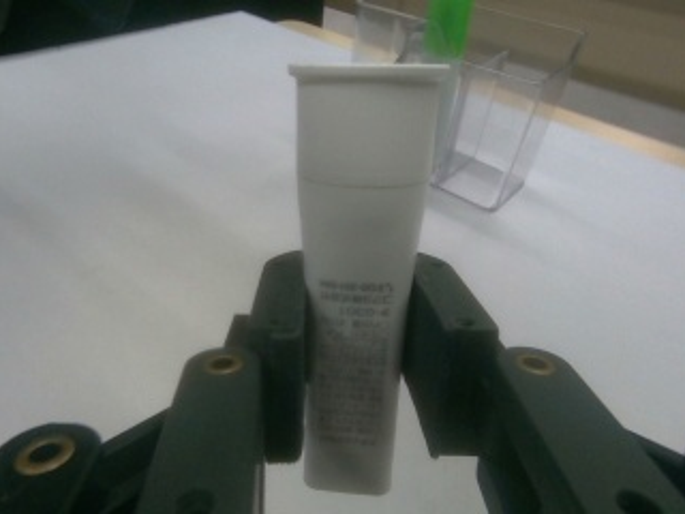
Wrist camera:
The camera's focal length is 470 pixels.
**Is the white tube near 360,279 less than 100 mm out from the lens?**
yes

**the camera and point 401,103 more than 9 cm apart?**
no

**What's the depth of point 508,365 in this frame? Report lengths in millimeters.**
around 69 mm

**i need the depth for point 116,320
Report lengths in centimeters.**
around 21.2 cm

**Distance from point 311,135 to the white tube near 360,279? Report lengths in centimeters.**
around 2.5 cm

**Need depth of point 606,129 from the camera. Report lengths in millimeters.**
around 486 mm

